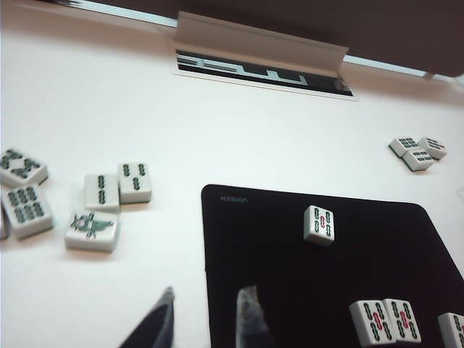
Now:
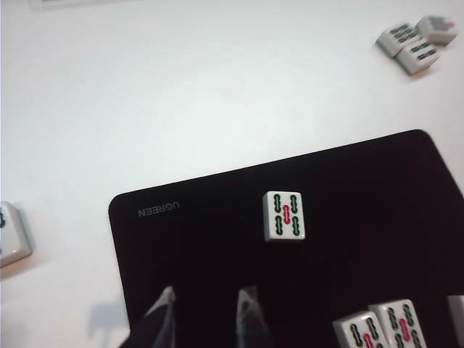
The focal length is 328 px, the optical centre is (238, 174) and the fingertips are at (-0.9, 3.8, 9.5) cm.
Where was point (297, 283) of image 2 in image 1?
[324, 273]
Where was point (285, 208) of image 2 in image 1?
[321, 217]
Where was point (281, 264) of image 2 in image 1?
[313, 258]
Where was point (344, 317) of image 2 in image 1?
[358, 302]
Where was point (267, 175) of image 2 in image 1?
[308, 201]
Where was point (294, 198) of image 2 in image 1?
[328, 214]
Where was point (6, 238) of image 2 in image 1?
[144, 182]
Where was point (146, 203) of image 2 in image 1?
[226, 194]
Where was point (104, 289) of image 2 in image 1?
[190, 242]
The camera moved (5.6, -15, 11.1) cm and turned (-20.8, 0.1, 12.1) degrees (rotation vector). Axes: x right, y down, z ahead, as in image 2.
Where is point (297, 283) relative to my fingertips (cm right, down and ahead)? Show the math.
Match in image 1: (324, 273)
Lens distortion: small
Corrected for the turn = (324, 273) rotated by (20.8, -0.1, -12.1) degrees = (327, 133)
Parallax in y = 133 - 283 = -150 px
Pixels from centre = 133 - 174 = -41 px
Depth = (focal length · move down - pixels from centre · move ahead) / parallax = (328 · (-15) - (-41) · 11.1) / (-150) = (-4920 - (-455.1)) / (-150) = -4464.9 / (-150) = 29.8 cm
Right of the camera = (x - centre x) · depth / focal length = (297 - 238) · 29.8 / 328 = 5.4 cm
Down from the camera = (y - centre y) · depth / focal length = (283 - 174) · 29.8 / 328 = 9.9 cm
From the fingertips = (right, down, depth) - fingertips = (5.4, 9.9, 29.8) - (-0.9, 3.8, 9.5) = (6.3, 6.1, 20.3) cm
Between the fingers? no
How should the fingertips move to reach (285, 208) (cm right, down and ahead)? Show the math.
Match in image 1: (321, 217)
Lens distortion: small
Corrected for the turn = (321, 217) rotated by (20.8, -0.1, -12.1) degrees = (317, 78)
Parallax in y = 78 - 208 = -130 px
Pixels from centre = 78 - 174 = -96 px
Depth = (focal length · move down - pixels from centre · move ahead) / parallax = (328 · (-15) - (-96) · 11.1) / (-130) = (-4920 - (-1065.6)) / (-130) = -3854.4 / (-130) = 29.6 cm
Right of the camera = (x - centre x) · depth / focal length = (285 - 238) · 29.6 / 328 = 4.2 cm
Down from the camera = (y - centre y) · depth / focal length = (208 - 174) · 29.6 / 328 = 3.1 cm
From the fingertips = (right, down, depth) - fingertips = (4.2, 3.1, 29.6) - (-0.9, 3.8, 9.5) = (5.1, -0.7, 20.1) cm
Between the fingers? no
